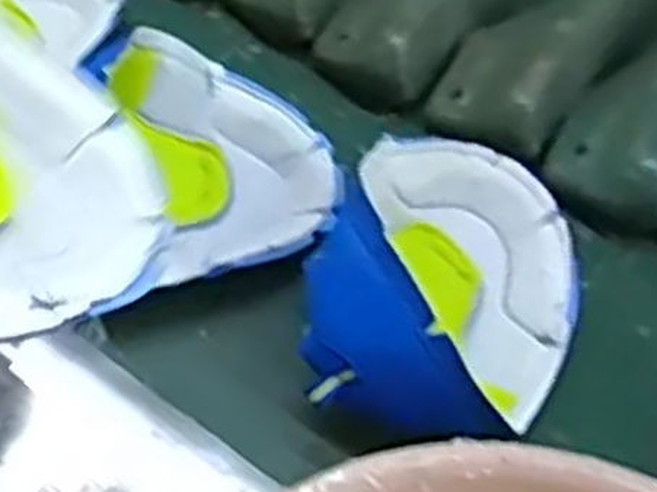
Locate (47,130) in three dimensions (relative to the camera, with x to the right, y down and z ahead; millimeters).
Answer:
(-117, -49, 457)

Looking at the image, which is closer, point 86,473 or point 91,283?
point 91,283

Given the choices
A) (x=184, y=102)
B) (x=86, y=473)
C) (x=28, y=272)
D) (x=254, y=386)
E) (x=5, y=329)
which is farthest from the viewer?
(x=184, y=102)

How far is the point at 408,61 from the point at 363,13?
0.065 meters

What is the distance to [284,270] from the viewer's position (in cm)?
69.2

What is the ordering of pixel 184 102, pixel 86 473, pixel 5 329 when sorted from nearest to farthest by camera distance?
1. pixel 5 329
2. pixel 86 473
3. pixel 184 102

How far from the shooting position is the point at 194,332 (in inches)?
27.24

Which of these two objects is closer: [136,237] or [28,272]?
[28,272]

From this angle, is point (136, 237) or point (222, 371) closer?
point (136, 237)

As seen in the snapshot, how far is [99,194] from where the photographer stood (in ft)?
1.466

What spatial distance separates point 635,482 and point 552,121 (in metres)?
0.368

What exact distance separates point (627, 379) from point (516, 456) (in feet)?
0.807

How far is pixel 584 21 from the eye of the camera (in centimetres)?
80.4

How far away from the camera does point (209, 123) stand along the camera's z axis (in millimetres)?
771

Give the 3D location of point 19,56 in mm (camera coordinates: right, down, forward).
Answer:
(-130, -80, 460)

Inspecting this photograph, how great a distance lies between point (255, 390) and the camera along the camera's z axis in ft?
2.276

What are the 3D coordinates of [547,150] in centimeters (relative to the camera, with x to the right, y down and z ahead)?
(14.5, -6.4, 79.1)

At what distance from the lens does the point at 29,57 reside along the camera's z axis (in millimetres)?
463

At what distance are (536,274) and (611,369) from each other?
0.073m

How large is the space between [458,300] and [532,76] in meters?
0.177

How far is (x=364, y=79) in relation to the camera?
2.711ft

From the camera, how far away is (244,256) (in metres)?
0.691

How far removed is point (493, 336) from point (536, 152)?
149mm
